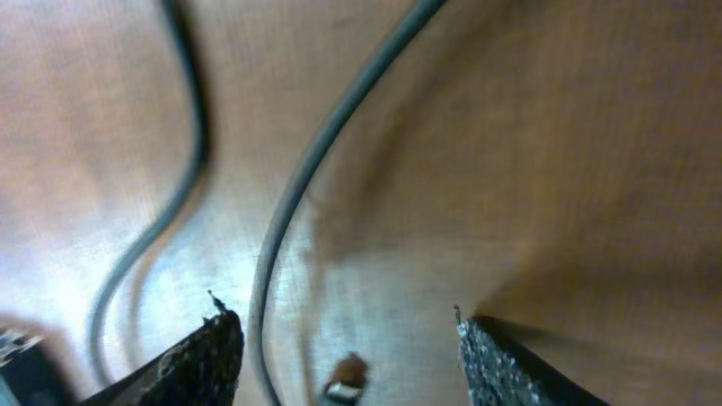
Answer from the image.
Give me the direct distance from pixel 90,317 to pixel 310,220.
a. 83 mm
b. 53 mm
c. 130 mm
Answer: c. 130 mm
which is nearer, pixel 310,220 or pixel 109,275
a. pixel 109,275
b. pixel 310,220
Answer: b. pixel 310,220
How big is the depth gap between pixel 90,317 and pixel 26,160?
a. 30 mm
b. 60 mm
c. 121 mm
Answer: a. 30 mm
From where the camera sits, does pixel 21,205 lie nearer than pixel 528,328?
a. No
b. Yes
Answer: a. No
